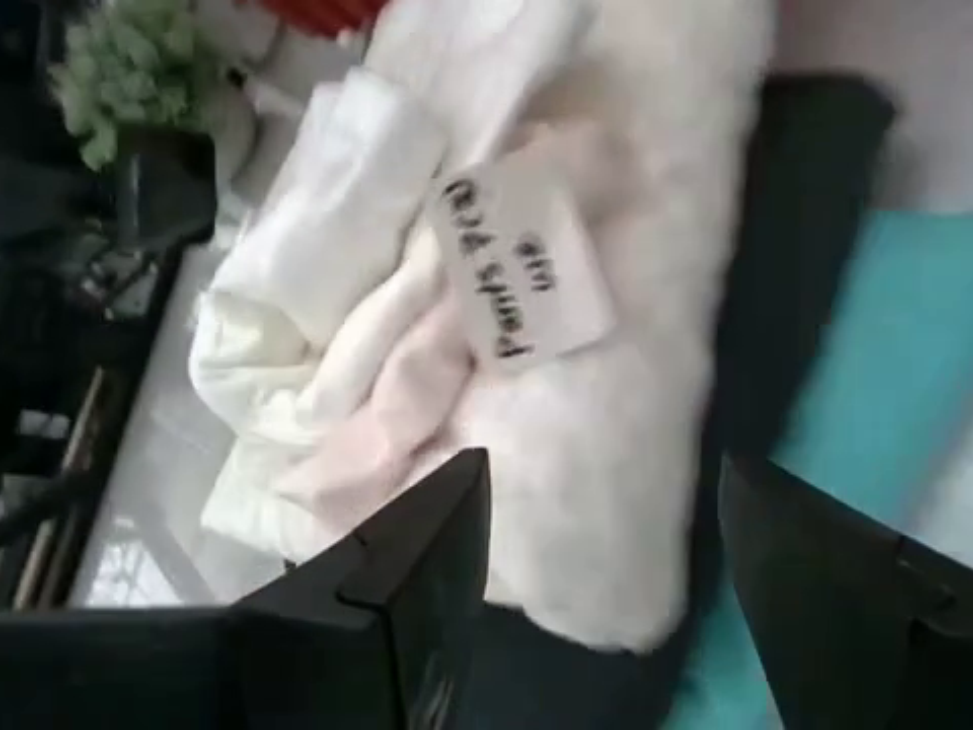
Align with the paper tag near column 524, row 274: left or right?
left

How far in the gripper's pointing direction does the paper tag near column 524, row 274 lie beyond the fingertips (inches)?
3

